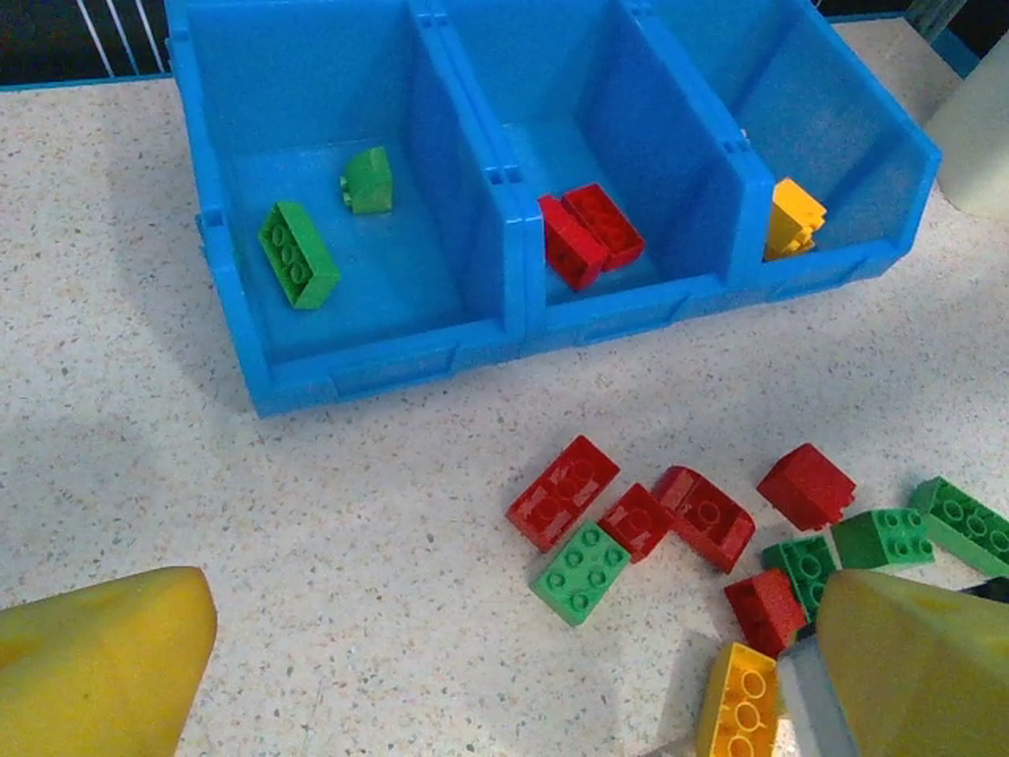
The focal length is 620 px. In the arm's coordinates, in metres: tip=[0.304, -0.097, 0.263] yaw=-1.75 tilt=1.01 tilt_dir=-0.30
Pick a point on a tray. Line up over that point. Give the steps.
Tray: pixel (380, 355)
Going straight down, the gripper lands at: (418, 690)
Error right in the image ≈ -0.037 m
Error up in the image ≈ 0.158 m
Image right, in the arm's axes = (cos(yaw), sin(yaw)) = (cos(-1.75), sin(-1.75)) = (-0.178, -0.984)
Image up, in the arm's axes = (-sin(yaw), cos(yaw)) = (0.984, -0.178)
Move = error right × image right + error up × image up = -0.037 × (-0.178, -0.984) + 0.158 × (0.984, -0.178) = (0.162, 0.008) m
Target = tip + move = (0.304, -0.097) + (0.162, 0.008) = (0.466, -0.089) m
Distance to move = √(0.162² + 0.008²) = 0.162 m
Lined up before the move (within 0.02 m)? 0.162 ≥ 0.02, so no
